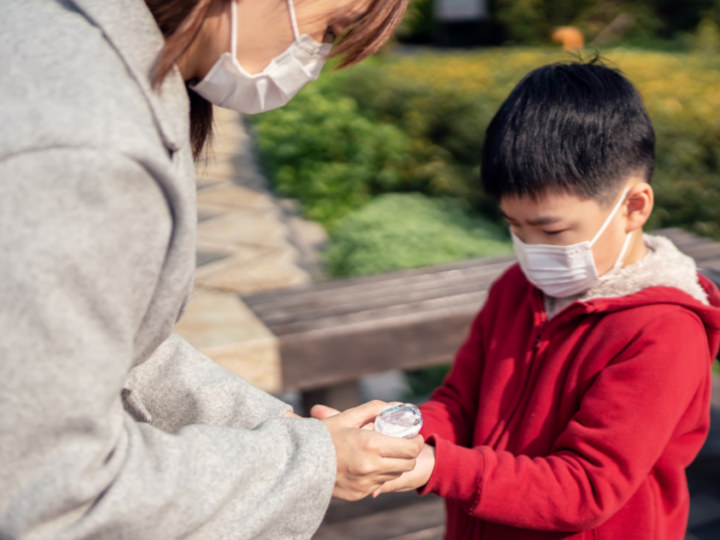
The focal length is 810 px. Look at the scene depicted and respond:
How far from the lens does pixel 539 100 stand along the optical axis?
1.57 m

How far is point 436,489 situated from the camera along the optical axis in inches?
58.7

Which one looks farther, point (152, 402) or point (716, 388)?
point (716, 388)

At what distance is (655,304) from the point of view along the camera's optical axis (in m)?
1.51

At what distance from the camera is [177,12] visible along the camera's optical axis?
1023 millimetres

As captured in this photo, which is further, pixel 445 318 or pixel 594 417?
pixel 445 318

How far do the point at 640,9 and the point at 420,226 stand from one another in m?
11.4

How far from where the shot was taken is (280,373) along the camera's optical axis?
262 centimetres

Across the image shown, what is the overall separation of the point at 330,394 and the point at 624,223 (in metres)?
1.44

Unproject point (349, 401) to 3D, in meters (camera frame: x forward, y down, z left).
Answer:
(2.82, 0.46, 0.03)

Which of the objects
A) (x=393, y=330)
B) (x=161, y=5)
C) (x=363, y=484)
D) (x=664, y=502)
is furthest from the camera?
(x=393, y=330)

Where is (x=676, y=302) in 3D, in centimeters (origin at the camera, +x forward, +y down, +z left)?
(150, 6, -60)

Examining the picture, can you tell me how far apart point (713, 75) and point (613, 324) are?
21.8 ft

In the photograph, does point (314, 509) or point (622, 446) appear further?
point (622, 446)

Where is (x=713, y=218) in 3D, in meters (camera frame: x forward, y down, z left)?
(4.87, -0.32, -2.18)

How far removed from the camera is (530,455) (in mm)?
1575

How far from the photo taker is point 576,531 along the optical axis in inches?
59.7

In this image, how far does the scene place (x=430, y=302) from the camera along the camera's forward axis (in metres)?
2.91

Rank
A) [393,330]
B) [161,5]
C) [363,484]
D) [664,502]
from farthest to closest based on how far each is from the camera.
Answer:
[393,330] → [664,502] → [363,484] → [161,5]

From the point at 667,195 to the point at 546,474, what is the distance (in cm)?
374

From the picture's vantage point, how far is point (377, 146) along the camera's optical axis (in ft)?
20.2

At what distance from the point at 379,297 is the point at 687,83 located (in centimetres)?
477

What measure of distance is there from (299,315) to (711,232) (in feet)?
10.4
